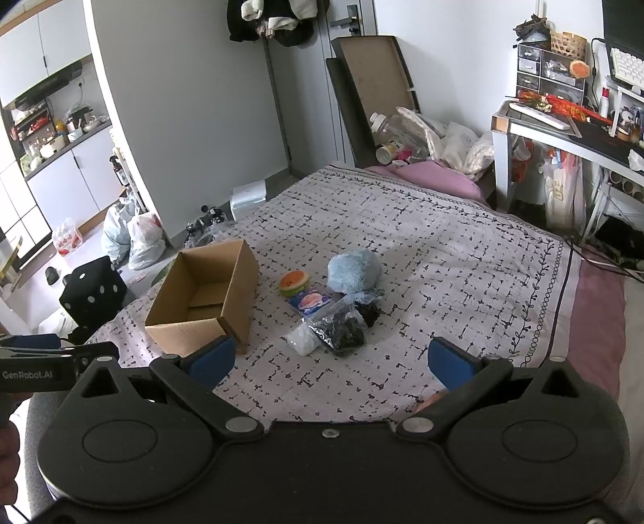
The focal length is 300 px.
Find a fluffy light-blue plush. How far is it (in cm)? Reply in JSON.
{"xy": [354, 271], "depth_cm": 46.4}
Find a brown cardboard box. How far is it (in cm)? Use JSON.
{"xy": [204, 301], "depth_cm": 56.3}
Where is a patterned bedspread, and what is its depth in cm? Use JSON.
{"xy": [470, 275], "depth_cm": 49.0}
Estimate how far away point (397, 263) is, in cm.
55.9
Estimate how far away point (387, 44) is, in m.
0.925
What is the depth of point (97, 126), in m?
1.718
